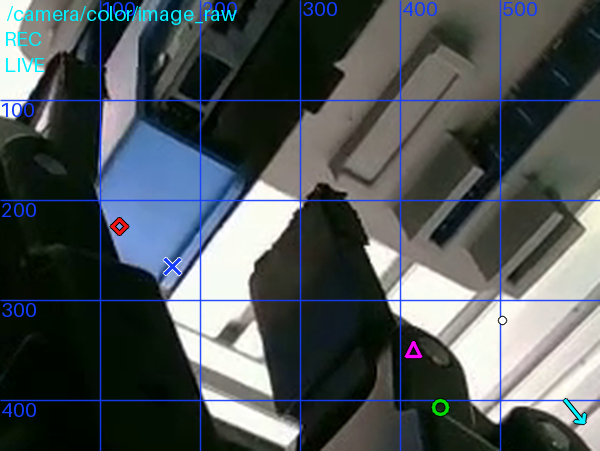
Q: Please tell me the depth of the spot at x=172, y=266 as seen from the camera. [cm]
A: 15.5 centimeters.
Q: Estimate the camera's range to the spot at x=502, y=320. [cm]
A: 38.7 centimeters.
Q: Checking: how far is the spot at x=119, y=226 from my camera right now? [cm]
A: 15.1 centimeters.
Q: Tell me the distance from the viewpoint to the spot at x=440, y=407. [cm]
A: 11.4 centimeters.
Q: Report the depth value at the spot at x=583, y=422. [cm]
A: 42.4 centimeters.
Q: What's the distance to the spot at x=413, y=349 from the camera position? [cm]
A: 12.3 centimeters.
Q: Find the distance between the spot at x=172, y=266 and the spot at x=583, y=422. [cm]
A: 31.6 centimeters.
